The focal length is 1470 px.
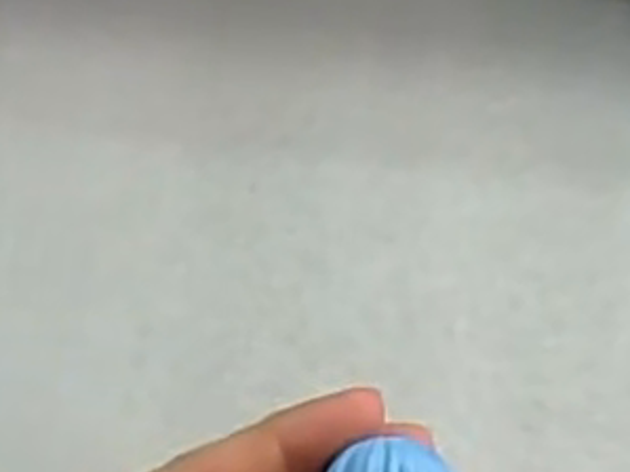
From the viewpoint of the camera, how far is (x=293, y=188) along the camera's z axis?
39.2 cm

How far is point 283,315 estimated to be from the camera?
37.4cm

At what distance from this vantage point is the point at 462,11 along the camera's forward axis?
16.99 inches

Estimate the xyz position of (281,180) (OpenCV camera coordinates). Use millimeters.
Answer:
(-9, -15, 393)

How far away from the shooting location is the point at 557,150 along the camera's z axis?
41.1 cm

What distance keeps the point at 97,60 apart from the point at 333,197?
0.251 ft

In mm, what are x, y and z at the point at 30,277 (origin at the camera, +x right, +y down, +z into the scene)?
(-71, 10, 369)

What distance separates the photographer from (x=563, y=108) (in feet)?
1.376

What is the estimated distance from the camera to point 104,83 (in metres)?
0.401

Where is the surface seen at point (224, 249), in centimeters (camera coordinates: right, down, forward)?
(-2.3, 0.4, 38.0)

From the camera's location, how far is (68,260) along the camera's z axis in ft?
1.221

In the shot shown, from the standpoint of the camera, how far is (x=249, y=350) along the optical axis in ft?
1.208

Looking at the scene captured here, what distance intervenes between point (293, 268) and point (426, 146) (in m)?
0.056

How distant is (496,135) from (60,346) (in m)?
0.135

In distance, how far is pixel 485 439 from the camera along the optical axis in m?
0.362
